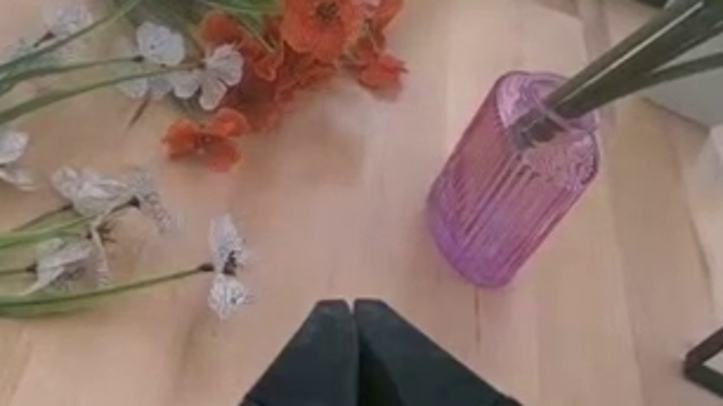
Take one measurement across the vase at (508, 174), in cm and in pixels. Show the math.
True span ≈ 5.1 cm
Opposite edges: (458, 141), (566, 213)
Apparent span = √((566 − 458)² + (213 − 141)²) = 130 px
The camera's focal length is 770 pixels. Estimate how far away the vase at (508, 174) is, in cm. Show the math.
Distance = focal length × true span / apparent span = 770 × 5.1 / 130 = 30.2 cm
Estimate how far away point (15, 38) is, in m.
0.354
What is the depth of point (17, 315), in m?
0.263
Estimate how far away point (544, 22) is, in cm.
50.0
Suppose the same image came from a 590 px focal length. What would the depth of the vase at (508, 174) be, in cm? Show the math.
Distance = focal length × true span / apparent span = 590 × 5.1 / 130 = 23.1 cm
